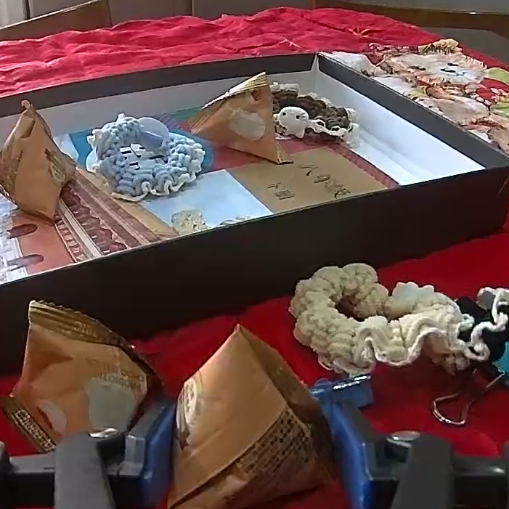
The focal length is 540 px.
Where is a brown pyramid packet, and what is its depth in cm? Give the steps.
Position in the image: (243, 422)
Edge pixels: (201, 366), (251, 506)
Apparent size = sqrt((251 - 201)^2 + (506 - 366)^2) = 149 px
True size ≈ 3.8 cm
Distance = focal length * true size / apparent size = 540 * 3.8 / 149 = 13.8 cm
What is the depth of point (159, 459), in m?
0.12
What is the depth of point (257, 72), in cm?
39.6
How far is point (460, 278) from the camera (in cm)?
24.8
